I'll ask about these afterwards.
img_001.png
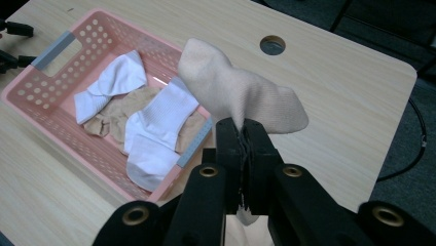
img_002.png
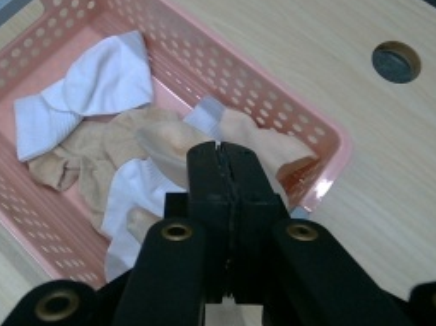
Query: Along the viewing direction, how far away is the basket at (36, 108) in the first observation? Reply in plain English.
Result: 37.1 centimetres or so.
